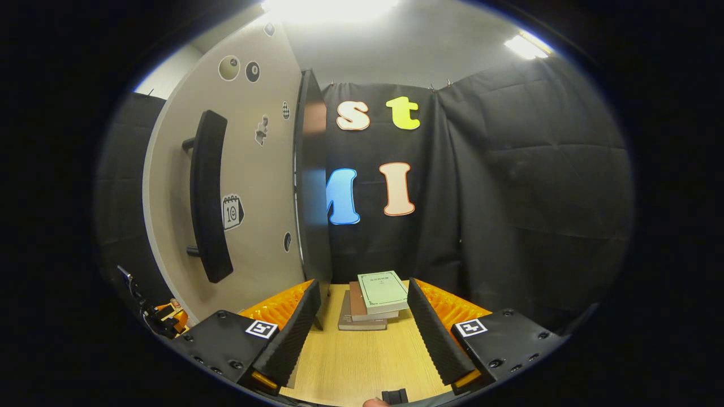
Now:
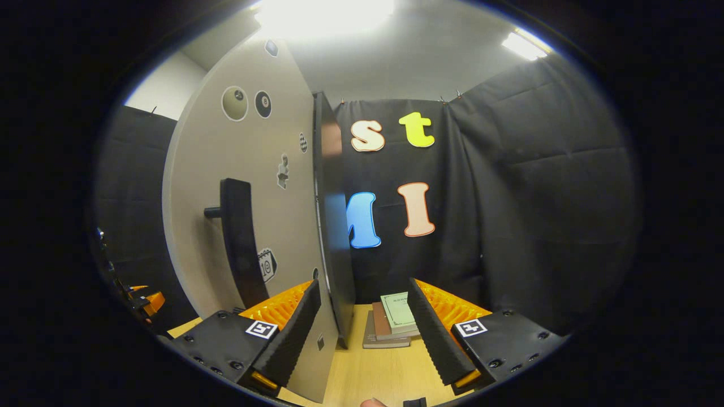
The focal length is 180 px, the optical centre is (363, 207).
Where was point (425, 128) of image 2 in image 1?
[412, 111]
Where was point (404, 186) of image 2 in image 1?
[386, 165]
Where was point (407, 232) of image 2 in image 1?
[386, 210]
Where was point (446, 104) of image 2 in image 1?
[435, 91]
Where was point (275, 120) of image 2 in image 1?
[261, 86]
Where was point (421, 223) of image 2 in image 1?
[400, 203]
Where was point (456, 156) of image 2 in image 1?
[441, 140]
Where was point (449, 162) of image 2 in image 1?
[433, 146]
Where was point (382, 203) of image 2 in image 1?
[363, 180]
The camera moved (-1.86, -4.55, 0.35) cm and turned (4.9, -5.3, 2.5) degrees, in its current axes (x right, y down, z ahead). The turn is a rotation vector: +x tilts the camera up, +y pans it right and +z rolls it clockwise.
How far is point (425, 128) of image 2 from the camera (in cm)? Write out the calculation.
Same point in image 1: (412, 111)
Lens distortion: too large to triangulate
Estimated depth: about 89.7 cm
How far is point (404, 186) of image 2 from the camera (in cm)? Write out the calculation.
Same point in image 1: (386, 165)
Lens distortion: small
Without the rotation = (386, 165) rotated by (-4.9, 5.3, -2.5) degrees = (401, 179)
Parallax in y = 179 - 186 = -7 px, too small to triangulate
Estimated depth: about 86.5 cm
